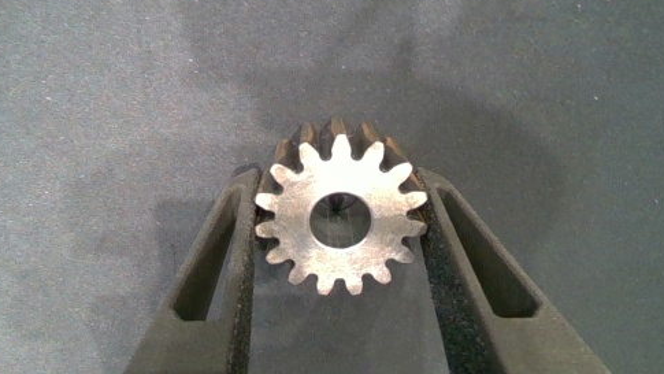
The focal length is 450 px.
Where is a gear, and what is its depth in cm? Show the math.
Pixel: (340, 176)
Opposite edges: (262, 206), (416, 206)
Span in pixels = 416 - 262 = 154 px
True span ≈ 3.6 cm
Distance = focal length × true span / span in pixels = 450 × 3.6 / 154 = 10.5 cm
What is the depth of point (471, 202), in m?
0.131
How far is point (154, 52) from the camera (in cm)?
11.9
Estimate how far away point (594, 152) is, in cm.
12.4
